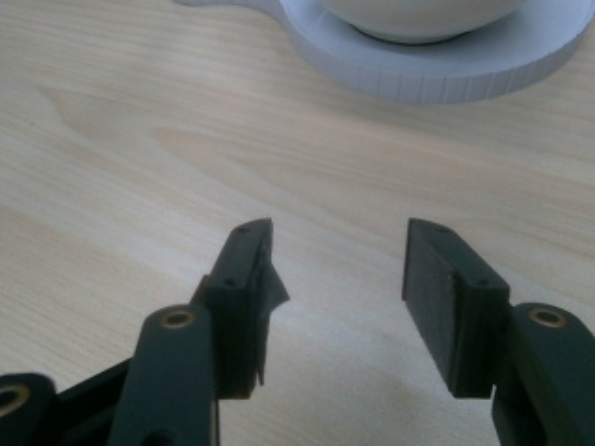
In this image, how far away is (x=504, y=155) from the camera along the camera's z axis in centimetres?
17.4

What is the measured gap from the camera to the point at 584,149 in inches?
6.76

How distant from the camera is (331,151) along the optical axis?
18.6 cm

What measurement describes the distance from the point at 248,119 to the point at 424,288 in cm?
14.0

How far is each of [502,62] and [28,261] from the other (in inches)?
8.99

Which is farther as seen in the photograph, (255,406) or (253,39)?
(253,39)

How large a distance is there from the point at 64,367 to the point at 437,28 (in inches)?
7.95

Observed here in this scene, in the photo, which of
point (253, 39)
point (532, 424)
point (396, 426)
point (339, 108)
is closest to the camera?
point (532, 424)

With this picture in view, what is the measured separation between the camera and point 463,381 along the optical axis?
0.07 m

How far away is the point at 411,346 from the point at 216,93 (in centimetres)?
15.7

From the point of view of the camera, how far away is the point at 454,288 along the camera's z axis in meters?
0.08

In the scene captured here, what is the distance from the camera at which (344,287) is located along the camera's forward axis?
0.15 m

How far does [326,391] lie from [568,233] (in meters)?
0.11

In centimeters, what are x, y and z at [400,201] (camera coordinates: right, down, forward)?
(4.3, -0.9, 16.8)

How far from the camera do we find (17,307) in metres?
0.16

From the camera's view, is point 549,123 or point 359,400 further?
point 549,123

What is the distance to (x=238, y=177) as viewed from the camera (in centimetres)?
18.3

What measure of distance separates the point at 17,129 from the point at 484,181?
23.5cm

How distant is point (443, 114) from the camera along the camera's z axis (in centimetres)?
19.0

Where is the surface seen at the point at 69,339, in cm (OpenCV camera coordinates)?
(-8.5, 4.4, 15.2)

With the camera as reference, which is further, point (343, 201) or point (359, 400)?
point (343, 201)

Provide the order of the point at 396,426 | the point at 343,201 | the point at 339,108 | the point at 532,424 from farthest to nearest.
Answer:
the point at 339,108, the point at 343,201, the point at 396,426, the point at 532,424

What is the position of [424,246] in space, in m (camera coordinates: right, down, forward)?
(0.028, 0.005, 0.090)
